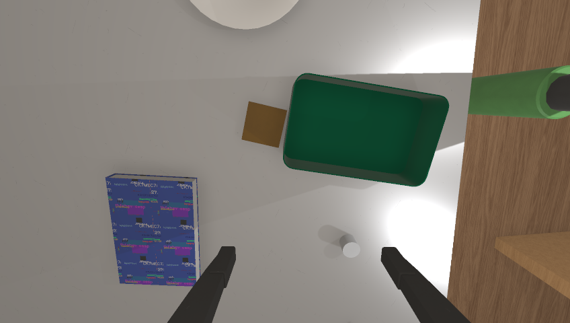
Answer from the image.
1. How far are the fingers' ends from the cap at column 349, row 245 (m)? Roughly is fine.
0.38 m.
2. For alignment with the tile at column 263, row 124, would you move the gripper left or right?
Left.
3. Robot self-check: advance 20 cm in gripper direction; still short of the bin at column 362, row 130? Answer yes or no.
Yes.
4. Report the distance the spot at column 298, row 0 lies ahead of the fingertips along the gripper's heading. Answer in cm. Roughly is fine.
30 cm.
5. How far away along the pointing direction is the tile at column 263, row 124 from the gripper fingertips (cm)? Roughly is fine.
32 cm.
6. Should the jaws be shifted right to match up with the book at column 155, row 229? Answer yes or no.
No.
